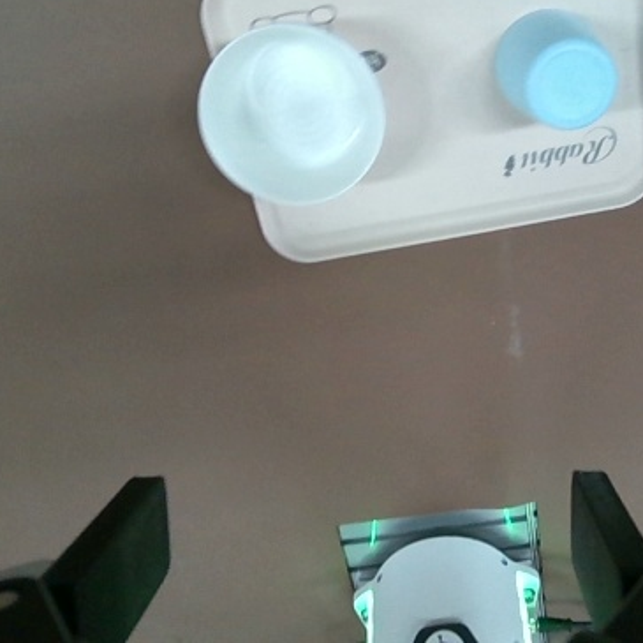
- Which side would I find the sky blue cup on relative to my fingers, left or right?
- right
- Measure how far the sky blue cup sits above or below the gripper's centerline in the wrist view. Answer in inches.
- up by 5.2 in
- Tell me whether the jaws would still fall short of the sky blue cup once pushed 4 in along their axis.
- yes
